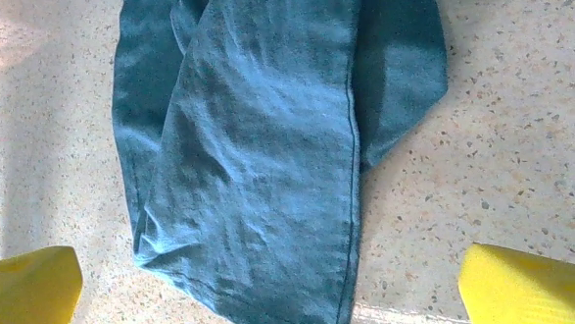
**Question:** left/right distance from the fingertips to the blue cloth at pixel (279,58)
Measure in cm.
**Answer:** right by 0.7

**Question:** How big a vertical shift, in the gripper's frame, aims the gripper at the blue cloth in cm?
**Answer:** up by 1.3

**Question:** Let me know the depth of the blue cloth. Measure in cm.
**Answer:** 20.1

